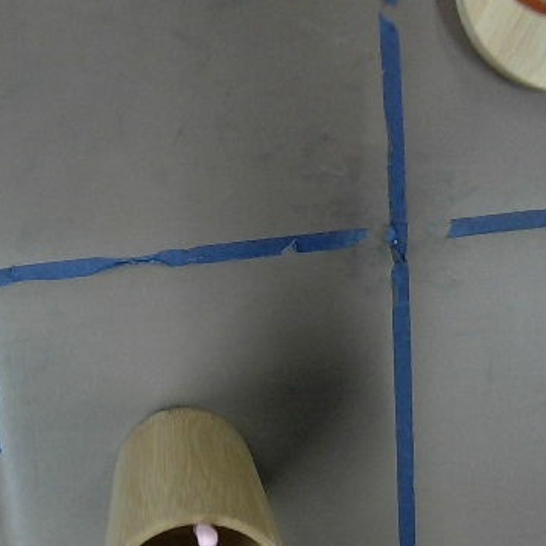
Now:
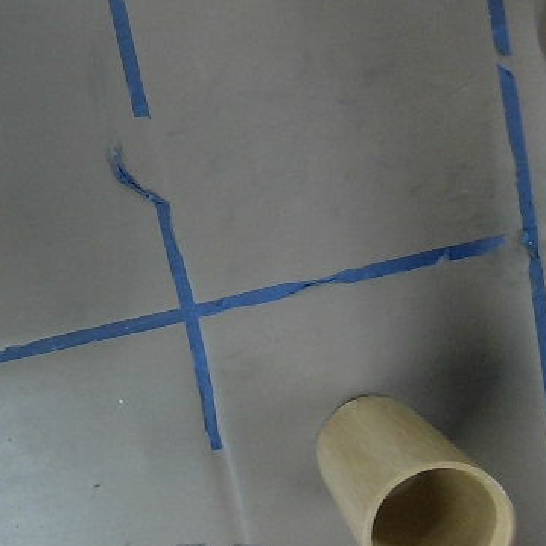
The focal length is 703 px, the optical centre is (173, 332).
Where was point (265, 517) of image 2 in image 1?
[48, 541]
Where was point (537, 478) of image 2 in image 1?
[378, 526]
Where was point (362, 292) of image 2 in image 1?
[187, 280]
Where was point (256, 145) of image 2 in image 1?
[67, 76]
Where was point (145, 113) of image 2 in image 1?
out of view
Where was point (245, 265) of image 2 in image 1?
[44, 229]
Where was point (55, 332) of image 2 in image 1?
out of view
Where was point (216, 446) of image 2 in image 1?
out of view
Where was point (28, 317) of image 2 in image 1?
out of view
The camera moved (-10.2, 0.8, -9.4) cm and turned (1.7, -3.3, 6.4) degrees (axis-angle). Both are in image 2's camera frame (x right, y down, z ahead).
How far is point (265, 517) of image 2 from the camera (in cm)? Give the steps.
In image 1: (48, 541)
Lens distortion: small
Corrected for the turn = (48, 541) rotated by (-1.7, 3.3, -6.4) degrees = (114, 573)
Shift in x = 114 - 265 = -151 px
Pixels from centre = 114 - 173 = -59 px
Depth = (focal length * move right - pixels from centre * move ahead) / shift = (703 * (-10.2) - (-59) * (-9.4)) / (-151) = (-7170.6 - 554.6) / (-151) = -7725.2 / (-151) = 51.2 cm
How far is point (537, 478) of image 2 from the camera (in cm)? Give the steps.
In image 1: (378, 526)
Lens distortion: small
Corrected for the turn = (378, 526) rotated by (-1.7, 3.3, -6.4) degrees = (447, 526)
Shift in x = 447 - 537 = -90 px
Pixels from centre = 447 - 173 = 274 px
Depth = (focal length * move right - pixels from centre * move ahead) / shift = (703 * (-10.2) - 274 * (-9.4)) / (-90) = (-7170.6 - (-2575.6)) / (-90) = -4595 / (-90) = 51.1 cm
